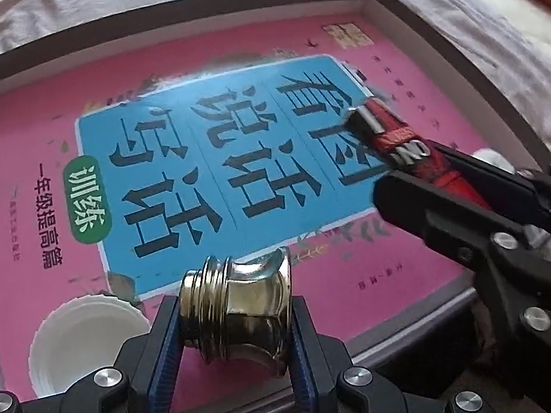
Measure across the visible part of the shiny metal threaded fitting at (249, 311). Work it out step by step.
Actual size ≈ 3.3 cm
Edge pixels: (180, 313), (290, 311)
Size in pixels = √((290 - 180)² + (313 - 311)²) = 110 px
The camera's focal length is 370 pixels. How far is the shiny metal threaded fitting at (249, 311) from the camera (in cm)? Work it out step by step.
Distance from the camera = focal length × actual size / size in pixels = 370 × 3.3 / 110 = 11.1 cm
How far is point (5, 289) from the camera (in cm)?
14.0
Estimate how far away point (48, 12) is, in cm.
26.5
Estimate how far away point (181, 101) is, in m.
0.199
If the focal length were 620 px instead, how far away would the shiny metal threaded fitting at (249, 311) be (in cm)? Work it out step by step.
Distance from the camera = focal length × actual size / size in pixels = 620 × 3.3 / 110 = 18.6 cm
